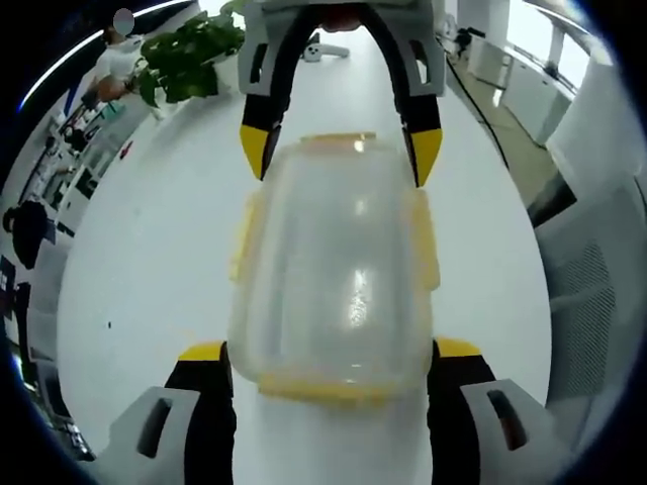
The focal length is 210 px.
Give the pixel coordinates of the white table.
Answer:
(142, 263)

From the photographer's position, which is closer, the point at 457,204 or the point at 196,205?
the point at 457,204

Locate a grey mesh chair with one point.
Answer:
(596,263)

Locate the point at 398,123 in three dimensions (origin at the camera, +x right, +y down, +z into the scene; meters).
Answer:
(0.102, -0.175, 0.268)

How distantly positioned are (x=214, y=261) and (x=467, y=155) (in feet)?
1.115

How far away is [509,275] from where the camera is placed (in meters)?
0.158

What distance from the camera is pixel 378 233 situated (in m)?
0.159

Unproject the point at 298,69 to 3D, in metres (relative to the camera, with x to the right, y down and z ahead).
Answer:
(-0.082, -0.471, 0.434)

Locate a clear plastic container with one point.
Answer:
(329, 263)

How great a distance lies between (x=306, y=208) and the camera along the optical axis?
0.567ft

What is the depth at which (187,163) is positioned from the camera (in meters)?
0.299

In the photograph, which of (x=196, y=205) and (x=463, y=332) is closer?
(x=463, y=332)

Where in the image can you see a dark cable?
(475, 101)

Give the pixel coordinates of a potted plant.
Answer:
(187,61)

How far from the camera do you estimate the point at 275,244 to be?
0.532 feet

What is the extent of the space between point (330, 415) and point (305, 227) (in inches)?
6.11

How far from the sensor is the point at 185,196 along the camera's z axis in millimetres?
259

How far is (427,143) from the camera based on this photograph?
4.43 inches

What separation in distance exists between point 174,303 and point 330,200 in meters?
0.203

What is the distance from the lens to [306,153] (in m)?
0.195

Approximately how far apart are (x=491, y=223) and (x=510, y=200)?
0.059 m

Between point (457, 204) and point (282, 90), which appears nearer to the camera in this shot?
point (282, 90)
